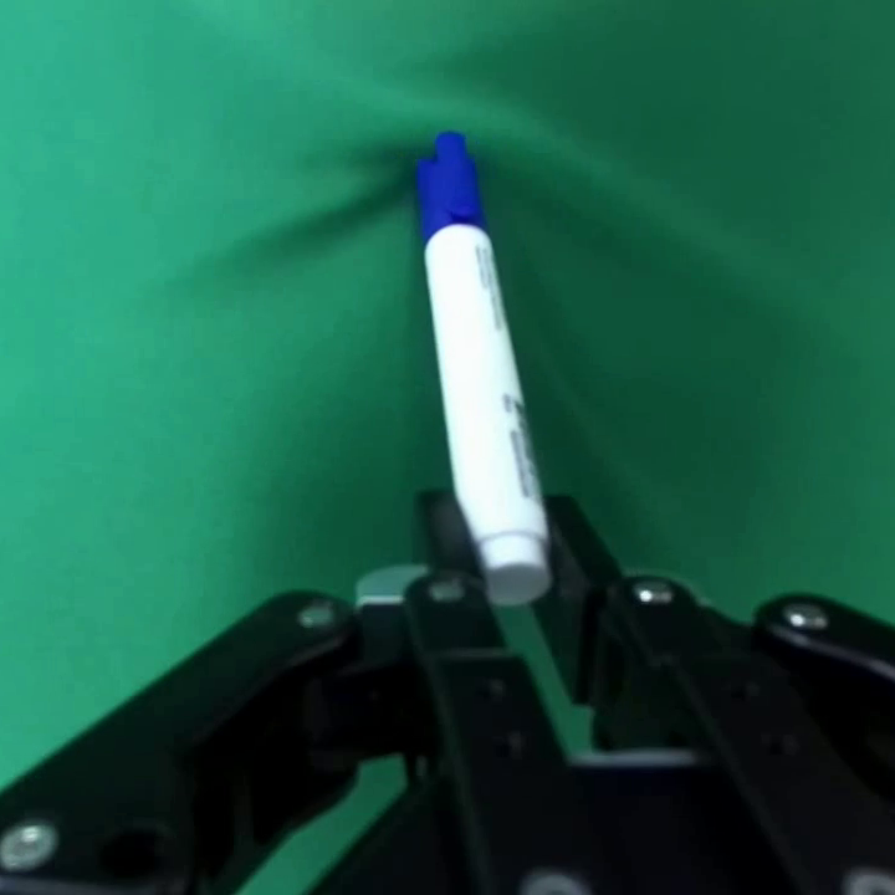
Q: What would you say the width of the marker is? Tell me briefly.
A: About 15 mm across.
